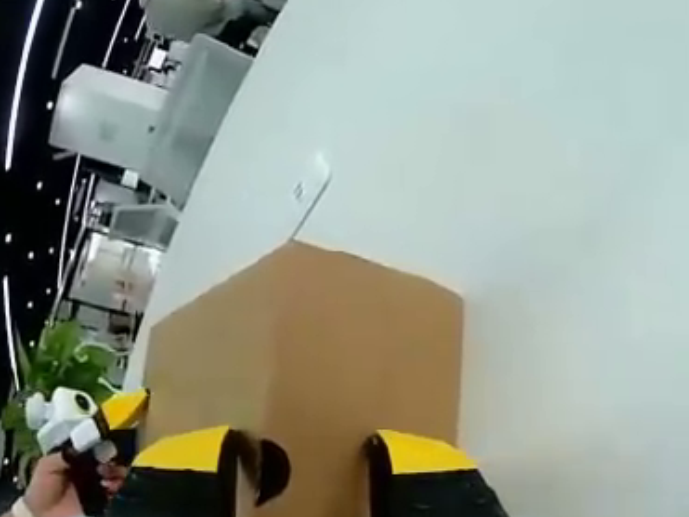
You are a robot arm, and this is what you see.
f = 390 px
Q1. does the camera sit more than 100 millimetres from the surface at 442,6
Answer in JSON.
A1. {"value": true}

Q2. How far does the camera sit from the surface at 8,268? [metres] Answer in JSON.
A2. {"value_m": 3.944}

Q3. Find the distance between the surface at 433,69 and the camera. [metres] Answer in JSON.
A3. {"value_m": 0.243}

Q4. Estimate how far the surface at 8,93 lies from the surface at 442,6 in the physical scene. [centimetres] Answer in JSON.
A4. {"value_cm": 504.9}

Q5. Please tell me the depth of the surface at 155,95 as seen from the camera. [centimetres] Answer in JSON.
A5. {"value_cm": 407.3}

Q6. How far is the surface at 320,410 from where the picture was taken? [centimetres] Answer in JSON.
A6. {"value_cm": 11.7}

